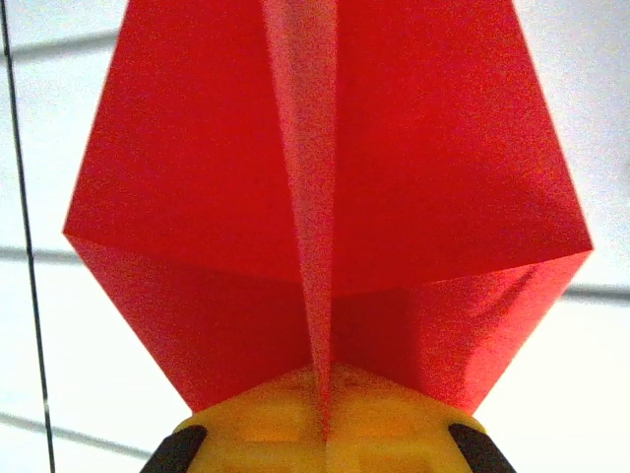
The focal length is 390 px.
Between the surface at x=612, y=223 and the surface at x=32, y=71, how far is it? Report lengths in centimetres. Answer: 25.2
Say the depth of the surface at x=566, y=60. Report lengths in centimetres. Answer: 11.8
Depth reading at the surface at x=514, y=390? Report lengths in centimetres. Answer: 13.5
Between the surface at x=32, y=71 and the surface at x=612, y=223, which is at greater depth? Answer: surface at x=32, y=71
